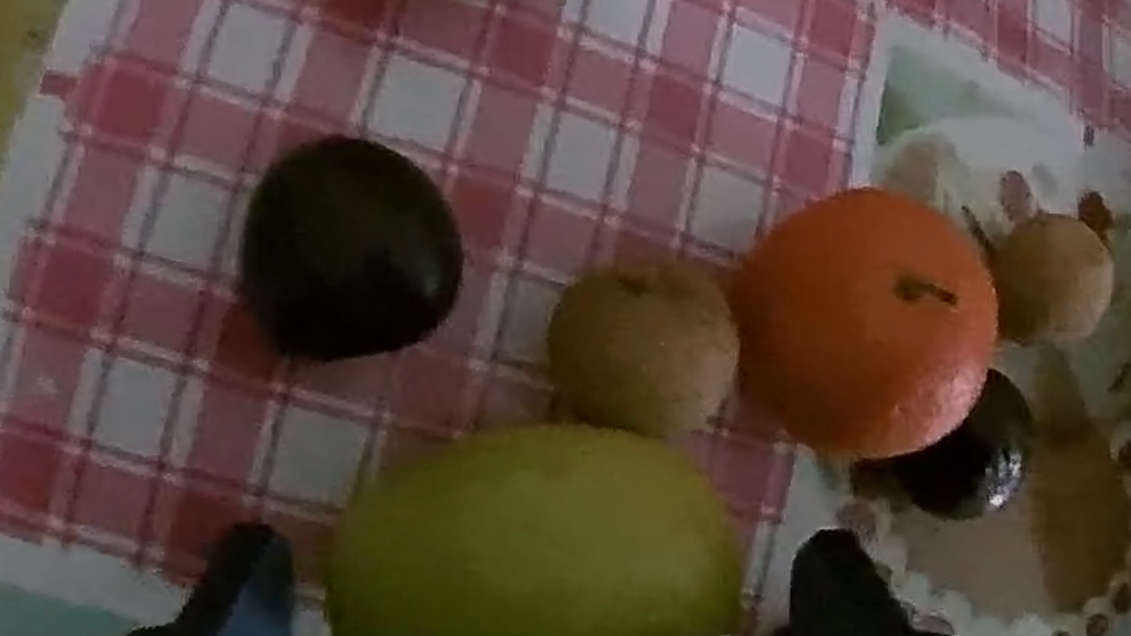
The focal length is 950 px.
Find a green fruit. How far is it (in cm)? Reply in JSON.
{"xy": [520, 577], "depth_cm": 10.1}
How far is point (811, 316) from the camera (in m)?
0.124
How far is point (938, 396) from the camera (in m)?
0.121
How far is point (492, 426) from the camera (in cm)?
13.4
